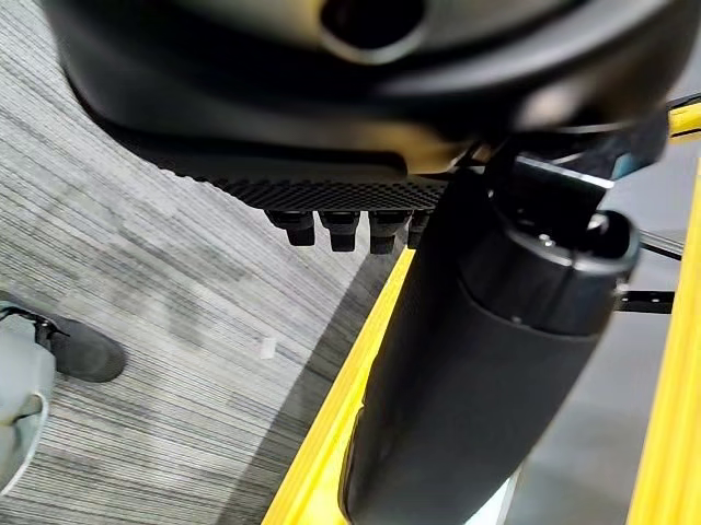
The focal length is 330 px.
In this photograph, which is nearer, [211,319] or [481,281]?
[481,281]

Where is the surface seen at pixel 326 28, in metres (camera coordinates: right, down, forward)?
(-0.005, -0.031, 0.042)

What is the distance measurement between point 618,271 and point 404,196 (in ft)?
0.170

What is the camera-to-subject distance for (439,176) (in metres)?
0.076

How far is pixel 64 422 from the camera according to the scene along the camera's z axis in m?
0.440

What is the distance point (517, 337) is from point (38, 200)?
0.596 meters

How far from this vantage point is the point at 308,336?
2.222ft

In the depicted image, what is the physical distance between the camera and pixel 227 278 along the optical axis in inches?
22.62

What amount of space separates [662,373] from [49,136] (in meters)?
0.751

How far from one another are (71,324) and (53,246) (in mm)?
107

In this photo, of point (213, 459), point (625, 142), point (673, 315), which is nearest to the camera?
point (625, 142)

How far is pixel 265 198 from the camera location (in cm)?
8.9

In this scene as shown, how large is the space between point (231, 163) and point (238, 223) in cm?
57.1

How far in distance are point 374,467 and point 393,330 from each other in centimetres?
4.4

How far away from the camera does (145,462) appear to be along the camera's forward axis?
0.498 metres

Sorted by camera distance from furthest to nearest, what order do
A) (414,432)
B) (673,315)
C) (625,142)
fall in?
(673,315) → (414,432) → (625,142)

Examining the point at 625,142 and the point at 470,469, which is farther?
the point at 470,469

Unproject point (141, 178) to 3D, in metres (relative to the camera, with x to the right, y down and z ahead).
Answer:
(-0.342, -0.143, 0.499)

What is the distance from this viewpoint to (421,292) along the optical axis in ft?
0.248

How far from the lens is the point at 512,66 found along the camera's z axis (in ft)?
0.145

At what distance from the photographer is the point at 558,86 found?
0.047 metres

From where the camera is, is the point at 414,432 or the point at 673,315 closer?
the point at 414,432

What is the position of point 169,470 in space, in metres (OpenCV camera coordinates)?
(-0.313, 0.314, 0.518)
